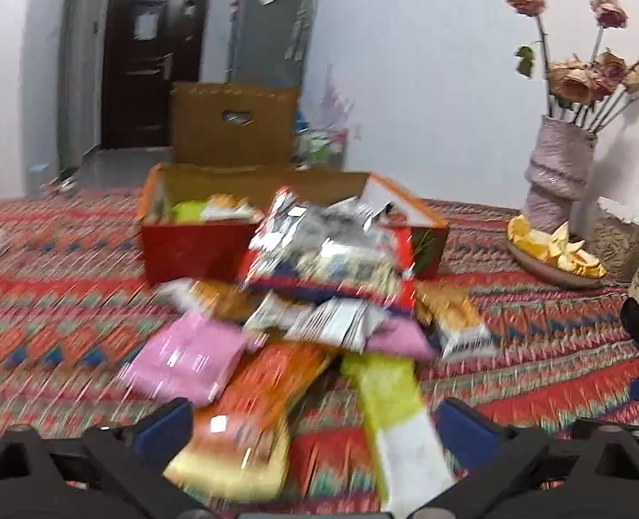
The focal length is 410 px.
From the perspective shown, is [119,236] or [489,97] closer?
[119,236]

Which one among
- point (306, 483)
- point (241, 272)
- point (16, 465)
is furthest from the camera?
point (241, 272)

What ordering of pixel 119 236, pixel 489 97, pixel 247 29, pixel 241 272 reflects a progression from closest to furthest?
pixel 241 272, pixel 119 236, pixel 489 97, pixel 247 29

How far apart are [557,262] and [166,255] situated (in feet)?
1.597

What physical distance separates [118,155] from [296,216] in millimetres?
4116

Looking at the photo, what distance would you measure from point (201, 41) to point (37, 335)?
4434mm

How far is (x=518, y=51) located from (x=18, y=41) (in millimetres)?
2593

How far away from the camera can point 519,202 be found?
0.950m

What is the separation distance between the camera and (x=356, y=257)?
33.8cm

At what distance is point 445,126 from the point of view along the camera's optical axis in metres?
1.247

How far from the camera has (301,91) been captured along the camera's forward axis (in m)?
2.810

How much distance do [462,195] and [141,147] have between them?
12.921 feet

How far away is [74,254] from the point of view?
0.395 meters

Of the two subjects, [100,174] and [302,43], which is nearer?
[302,43]

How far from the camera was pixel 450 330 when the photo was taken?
0.323m

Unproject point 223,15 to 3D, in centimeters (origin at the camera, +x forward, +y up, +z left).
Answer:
(374.1, 265.9, 101.2)

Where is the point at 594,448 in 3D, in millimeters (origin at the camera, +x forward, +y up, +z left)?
(71, -41, -64)

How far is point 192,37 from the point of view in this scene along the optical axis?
378.0cm

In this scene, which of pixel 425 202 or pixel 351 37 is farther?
pixel 351 37

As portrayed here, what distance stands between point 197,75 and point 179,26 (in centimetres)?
62.5

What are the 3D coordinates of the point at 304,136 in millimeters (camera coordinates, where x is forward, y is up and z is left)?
(2000, 626, 74)

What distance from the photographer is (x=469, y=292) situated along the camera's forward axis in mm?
436

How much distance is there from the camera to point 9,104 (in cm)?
182.5
